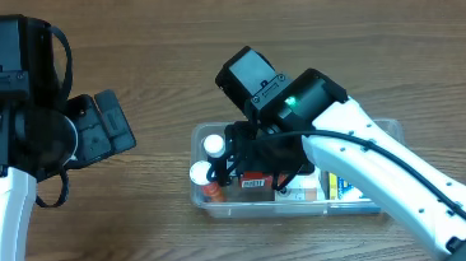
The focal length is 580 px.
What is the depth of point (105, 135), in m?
0.60
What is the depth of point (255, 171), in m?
0.73
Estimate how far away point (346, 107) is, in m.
0.55
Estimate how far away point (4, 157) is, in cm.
40.7
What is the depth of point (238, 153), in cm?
73.1
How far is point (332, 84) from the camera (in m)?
0.57
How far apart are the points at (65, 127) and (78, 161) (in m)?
0.06
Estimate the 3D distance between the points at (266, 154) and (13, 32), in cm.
31.3
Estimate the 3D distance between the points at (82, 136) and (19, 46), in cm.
13.9
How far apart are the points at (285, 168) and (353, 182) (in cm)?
19.9
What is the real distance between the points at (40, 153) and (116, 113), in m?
0.17
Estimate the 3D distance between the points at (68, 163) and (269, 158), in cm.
23.1
